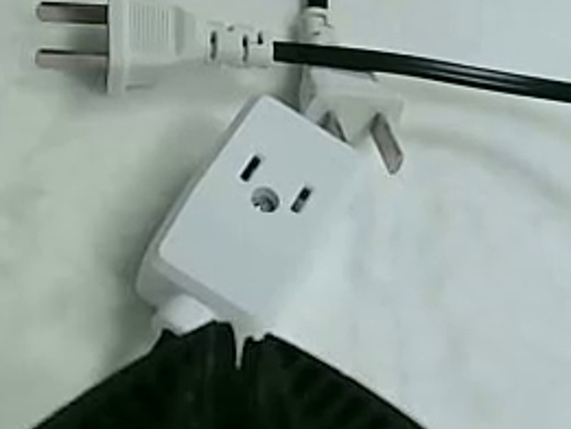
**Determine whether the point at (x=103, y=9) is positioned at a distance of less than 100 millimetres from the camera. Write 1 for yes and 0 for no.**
0

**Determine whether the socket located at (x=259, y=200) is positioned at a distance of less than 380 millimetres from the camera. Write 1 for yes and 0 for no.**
1

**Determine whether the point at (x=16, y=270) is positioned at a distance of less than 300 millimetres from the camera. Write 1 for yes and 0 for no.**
1

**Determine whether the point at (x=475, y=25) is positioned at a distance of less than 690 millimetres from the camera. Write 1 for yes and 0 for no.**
1

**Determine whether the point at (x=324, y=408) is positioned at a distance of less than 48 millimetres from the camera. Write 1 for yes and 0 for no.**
0

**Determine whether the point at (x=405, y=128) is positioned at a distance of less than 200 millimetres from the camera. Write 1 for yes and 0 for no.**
0

